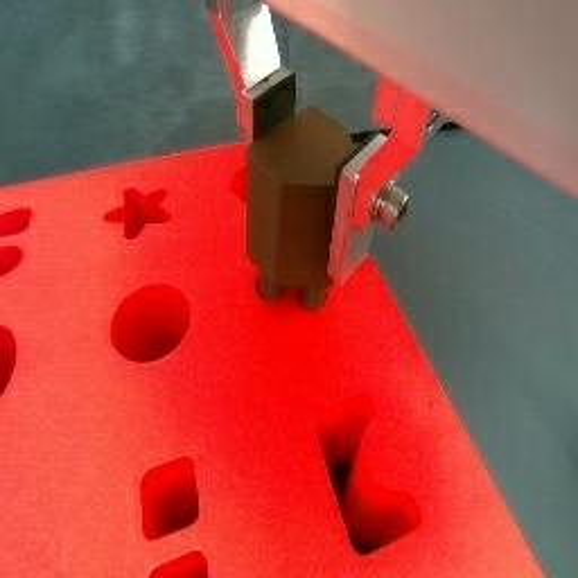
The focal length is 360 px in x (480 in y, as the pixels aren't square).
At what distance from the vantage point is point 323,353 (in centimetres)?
15.2

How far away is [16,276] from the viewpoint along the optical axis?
0.566 ft

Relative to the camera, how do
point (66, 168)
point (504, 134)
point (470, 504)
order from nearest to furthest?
point (504, 134) → point (470, 504) → point (66, 168)

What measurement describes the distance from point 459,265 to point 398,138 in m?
0.191

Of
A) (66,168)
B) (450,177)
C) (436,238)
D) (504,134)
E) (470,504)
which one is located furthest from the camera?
(450,177)

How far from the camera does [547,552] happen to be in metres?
0.158

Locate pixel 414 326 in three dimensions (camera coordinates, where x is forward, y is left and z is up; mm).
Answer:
(226, -85, -17)

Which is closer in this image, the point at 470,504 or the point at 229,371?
the point at 470,504

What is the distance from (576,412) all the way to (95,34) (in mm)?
397

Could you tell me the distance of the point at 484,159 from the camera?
1.120ft

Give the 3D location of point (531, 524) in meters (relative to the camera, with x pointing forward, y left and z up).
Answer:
(0.164, -0.117, -0.082)

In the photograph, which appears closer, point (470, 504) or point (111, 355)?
point (470, 504)

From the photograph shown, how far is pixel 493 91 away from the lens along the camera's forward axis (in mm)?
60

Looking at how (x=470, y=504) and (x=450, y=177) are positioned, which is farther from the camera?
(x=450, y=177)

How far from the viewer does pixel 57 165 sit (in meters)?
0.293

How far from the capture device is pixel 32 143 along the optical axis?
28.8 cm

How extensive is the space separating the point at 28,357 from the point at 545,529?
23.8 cm

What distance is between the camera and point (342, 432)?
5.77 inches

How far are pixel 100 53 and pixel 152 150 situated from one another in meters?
0.071

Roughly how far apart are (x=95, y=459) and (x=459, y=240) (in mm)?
264

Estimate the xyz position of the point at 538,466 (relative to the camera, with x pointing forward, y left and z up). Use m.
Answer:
(0.179, -0.131, -0.067)

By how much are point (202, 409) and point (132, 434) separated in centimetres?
2.6

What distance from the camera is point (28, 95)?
0.286 metres
